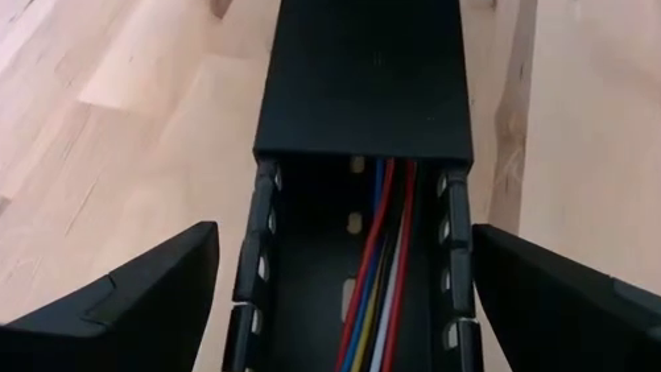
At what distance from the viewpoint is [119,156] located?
154 millimetres

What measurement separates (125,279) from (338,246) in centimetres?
6.4

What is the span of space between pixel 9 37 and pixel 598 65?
0.250 m

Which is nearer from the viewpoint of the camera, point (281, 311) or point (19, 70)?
point (281, 311)

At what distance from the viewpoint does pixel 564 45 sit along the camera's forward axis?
6.66 inches

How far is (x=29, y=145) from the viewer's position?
6.23 inches

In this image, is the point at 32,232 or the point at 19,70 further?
the point at 19,70

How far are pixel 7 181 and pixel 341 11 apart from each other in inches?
5.35

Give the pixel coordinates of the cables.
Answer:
(380, 273)

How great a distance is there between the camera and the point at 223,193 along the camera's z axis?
0.480 ft

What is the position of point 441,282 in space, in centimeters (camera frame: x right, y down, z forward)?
(2.5, 2.2, 10.0)

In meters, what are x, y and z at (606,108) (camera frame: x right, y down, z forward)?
(0.098, -0.028, 0.155)

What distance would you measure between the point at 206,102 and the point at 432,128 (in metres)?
0.099

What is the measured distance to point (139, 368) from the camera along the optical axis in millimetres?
66

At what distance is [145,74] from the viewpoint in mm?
171

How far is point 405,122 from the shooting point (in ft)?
0.327

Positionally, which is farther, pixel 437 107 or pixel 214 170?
pixel 214 170

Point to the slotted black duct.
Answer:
(281,273)

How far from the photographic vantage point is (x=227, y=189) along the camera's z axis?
0.481 feet
